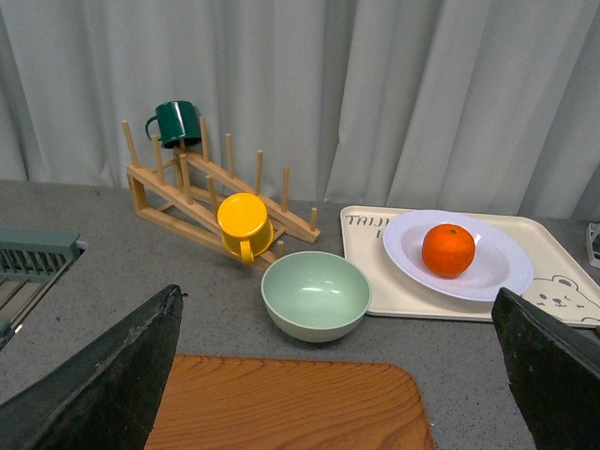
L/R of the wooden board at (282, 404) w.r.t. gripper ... Left.
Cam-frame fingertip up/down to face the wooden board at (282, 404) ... Down.
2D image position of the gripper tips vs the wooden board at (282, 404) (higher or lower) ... Higher.
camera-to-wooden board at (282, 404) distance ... 376 mm.
